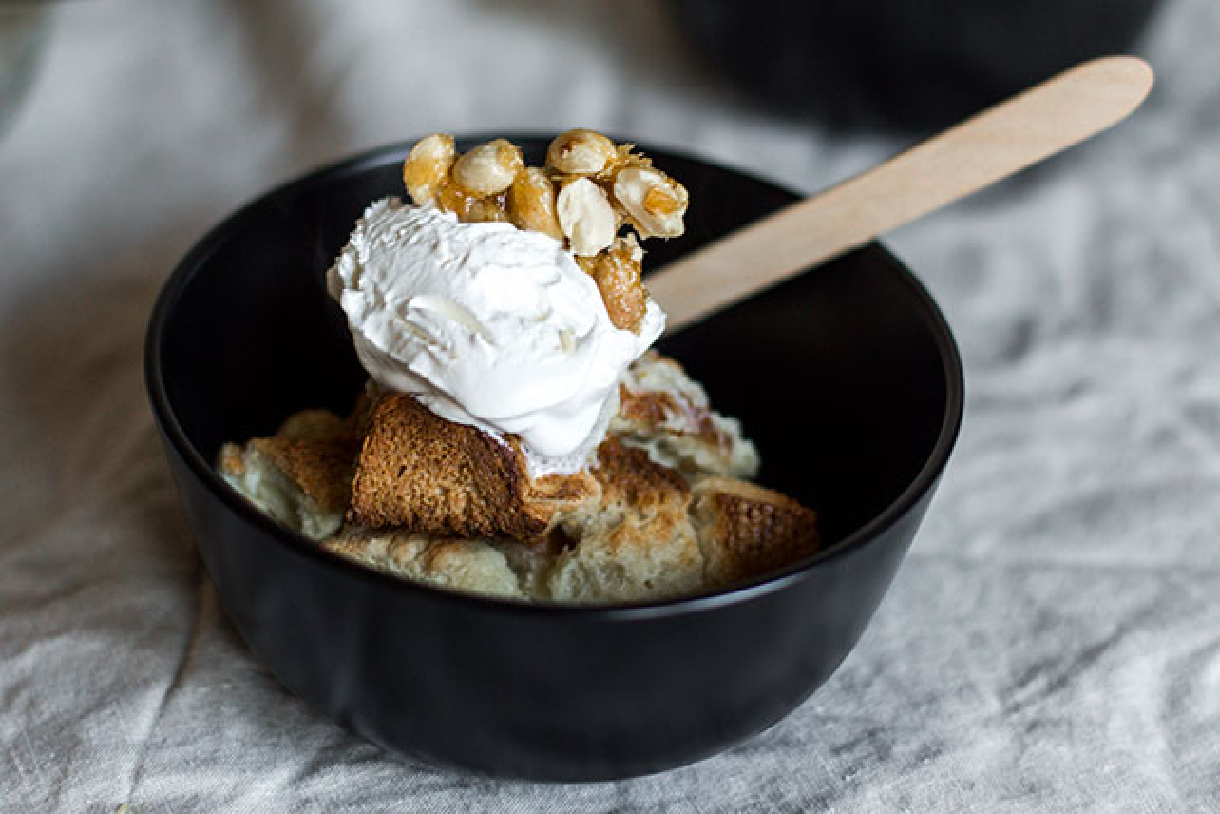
Distance, the bread crust at column 451, row 478 to the wooden popsicle stick at column 903, row 187? No need to be exact. Reply in plain English.
Answer: approx 4 inches
distance camera the whipped cream scoop
No need to be exact. Reply in plain English.
Answer: The whipped cream scoop sits about 12 inches away.
Let me know the depth of the bread crust at column 451, row 478. No need to be exact. Reply in plain English.
Answer: Estimated at 12 inches.
How much distance separates the camera from the wooden popsicle stick? No need to be exact. Reply in plain English.
Answer: The depth is 14 inches.
